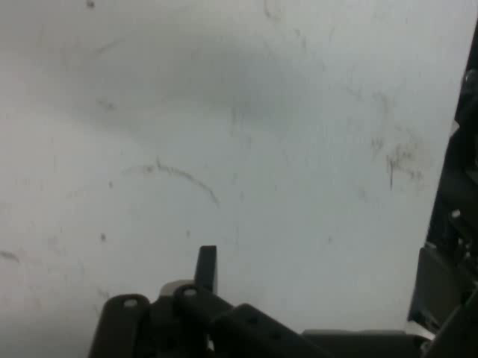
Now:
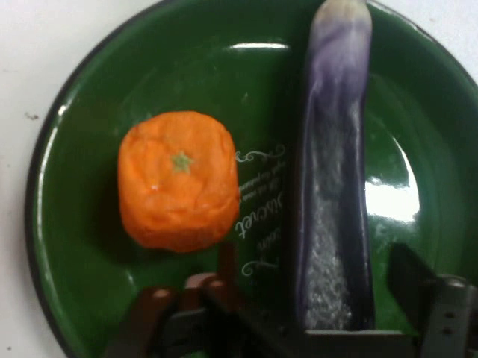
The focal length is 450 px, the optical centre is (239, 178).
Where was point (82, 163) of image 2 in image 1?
out of view
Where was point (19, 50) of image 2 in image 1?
out of view
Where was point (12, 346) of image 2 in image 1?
out of view
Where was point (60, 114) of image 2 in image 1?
out of view
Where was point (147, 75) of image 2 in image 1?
out of view
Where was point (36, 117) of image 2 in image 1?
out of view
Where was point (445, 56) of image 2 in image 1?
out of view
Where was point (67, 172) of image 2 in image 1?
out of view
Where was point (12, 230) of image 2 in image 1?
out of view
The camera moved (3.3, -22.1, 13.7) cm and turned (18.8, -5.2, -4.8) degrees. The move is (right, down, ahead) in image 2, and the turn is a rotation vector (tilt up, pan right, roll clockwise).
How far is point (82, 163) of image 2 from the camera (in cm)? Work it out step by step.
In image 1: out of view, so can't triangulate
Depth ~ 21.1 cm
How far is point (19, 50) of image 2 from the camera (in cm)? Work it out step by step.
In image 1: out of view, so can't triangulate
Depth ~ 23.4 cm
